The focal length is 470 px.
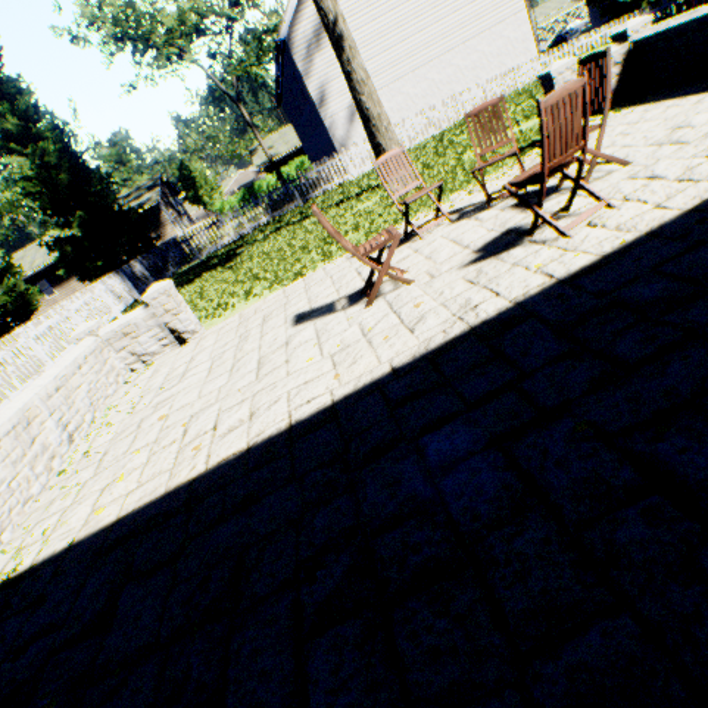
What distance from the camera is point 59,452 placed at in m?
5.70

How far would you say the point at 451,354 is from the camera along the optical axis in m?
3.39

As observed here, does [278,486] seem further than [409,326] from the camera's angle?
No

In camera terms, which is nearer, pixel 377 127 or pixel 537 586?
pixel 537 586

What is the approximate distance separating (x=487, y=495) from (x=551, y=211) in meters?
3.93

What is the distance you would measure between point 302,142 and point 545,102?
38.1 meters

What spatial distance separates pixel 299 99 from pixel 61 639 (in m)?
28.1

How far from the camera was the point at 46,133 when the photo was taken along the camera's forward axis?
75.9ft

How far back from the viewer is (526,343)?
3016 mm

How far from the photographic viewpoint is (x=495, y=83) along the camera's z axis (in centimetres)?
2073

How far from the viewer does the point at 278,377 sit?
468 cm

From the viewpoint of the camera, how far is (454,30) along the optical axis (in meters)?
21.6

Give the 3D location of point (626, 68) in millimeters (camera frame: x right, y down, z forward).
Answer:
(4415, -4569, 7726)

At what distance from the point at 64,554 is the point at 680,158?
21.1 feet

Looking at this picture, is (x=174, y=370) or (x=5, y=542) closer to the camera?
(x=5, y=542)

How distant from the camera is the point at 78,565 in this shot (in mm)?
3375

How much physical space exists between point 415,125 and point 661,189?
19.0 metres

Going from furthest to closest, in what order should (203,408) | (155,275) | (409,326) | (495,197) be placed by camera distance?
(155,275) > (495,197) > (203,408) > (409,326)

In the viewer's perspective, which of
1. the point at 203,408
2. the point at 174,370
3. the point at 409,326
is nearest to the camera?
the point at 409,326

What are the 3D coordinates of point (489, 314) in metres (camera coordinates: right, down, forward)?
(1.06, -0.30, 3.64)

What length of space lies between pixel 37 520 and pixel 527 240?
5395 mm

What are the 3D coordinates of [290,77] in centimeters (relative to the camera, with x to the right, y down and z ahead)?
(-309, -1386, 2525)

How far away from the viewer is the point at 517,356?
2.93m
